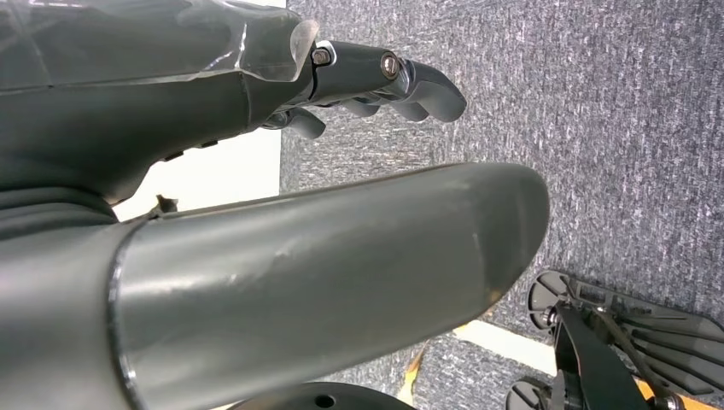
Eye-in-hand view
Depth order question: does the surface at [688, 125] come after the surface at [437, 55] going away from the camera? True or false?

false

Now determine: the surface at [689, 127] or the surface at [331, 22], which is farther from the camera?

the surface at [331, 22]

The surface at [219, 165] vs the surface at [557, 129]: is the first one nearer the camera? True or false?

false

